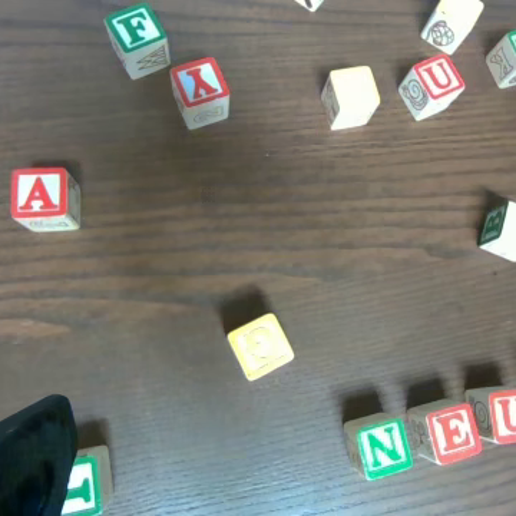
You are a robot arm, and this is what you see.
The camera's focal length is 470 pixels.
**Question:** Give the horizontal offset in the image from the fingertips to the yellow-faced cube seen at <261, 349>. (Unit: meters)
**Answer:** 0.019 left

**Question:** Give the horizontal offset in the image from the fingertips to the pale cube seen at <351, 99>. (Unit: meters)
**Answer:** 0.038 right

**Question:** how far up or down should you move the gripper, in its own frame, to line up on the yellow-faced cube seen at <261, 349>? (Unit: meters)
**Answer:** 0.093 down

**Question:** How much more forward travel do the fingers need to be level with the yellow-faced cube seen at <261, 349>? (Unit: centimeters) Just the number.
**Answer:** 14.8

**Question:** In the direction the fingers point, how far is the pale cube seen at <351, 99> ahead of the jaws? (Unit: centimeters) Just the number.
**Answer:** 25.5

